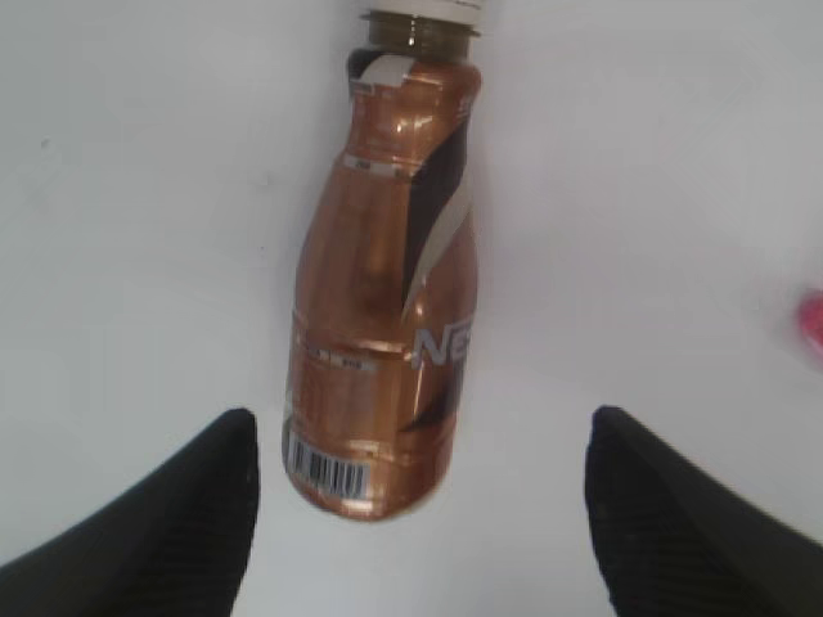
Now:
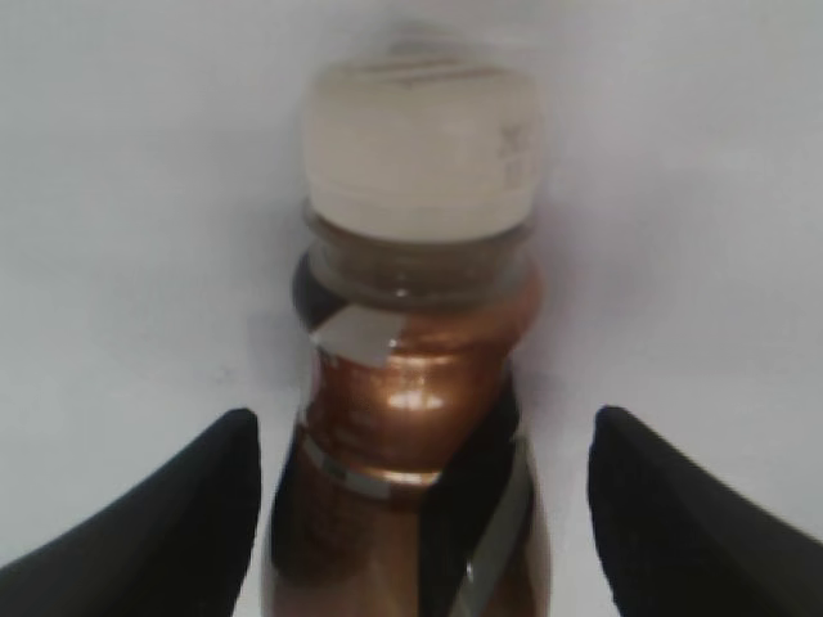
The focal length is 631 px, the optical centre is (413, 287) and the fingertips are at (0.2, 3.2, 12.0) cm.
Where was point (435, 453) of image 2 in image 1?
[421, 151]
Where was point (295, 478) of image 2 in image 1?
[333, 187]
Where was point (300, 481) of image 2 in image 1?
[338, 184]
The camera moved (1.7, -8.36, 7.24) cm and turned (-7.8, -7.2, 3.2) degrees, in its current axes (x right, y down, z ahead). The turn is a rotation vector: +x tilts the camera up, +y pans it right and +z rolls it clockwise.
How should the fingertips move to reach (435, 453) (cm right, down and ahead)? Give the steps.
Same point in image 1: (421, 151)
Lens distortion: small
Without the rotation = (421, 151) rotated by (7.8, 7.2, -3.2) degrees = (492, 54)
Disparity in y = 54 − 453 = -399 px
Pixels from centre = 54 − 287 = -233 px
Depth = (focal length × move down − pixels from centre × move ahead) / disparity = (631 × (-8.36) − (-233) × 7.24) / (-399) = (-5275.16 − (-1686.92)) / (-399) = -3588.24 / (-399) = 9.0 cm
Right of the camera = (x − centre x) × depth / focal length = (435 − 413) × 9.0 / 631 = 0.3 cm
Down from the camera = (y − centre y) × depth / focal length = (453 − 287) × 9.0 / 631 = 2.4 cm
From the fingertips = (right, down, depth) − fingertips = (0.3, 2.4, 9.0) − (0.2, 3.2, 12.0) = (0.1, -0.8, -3.0) cm
Between the fingers? no
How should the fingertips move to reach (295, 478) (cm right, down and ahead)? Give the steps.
Same point in image 1: (333, 187)
Lens distortion: small
Without the rotation = (333, 187) rotated by (7.8, 7.2, -3.2) degrees = (404, 100)
Disparity in y = 100 − 478 = -378 px
Pixels from centre = 100 − 287 = -187 px
Depth = (focal length × move down − pixels from centre × move ahead) / disparity = (631 × (-8.36) − (-187) × 7.24) / (-378) = (-5275.16 − (-1353.88)) / (-378) = -3921.28 / (-378) = 10.4 cm
Right of the camera = (x − centre x) × depth / focal length = (295 − 413) × 10.4 / 631 = -1.9 cm
Down from the camera = (y − centre y) × depth / focal length = (478 − 287) × 10.4 / 631 = 3.1 cm
From the fingertips = (right, down, depth) − fingertips = (-1.9, 3.1, 10.4) − (0.2, 3.2, 12.0) = (-2.1, -0.1, -1.6) cm
Between the fingers? maybe
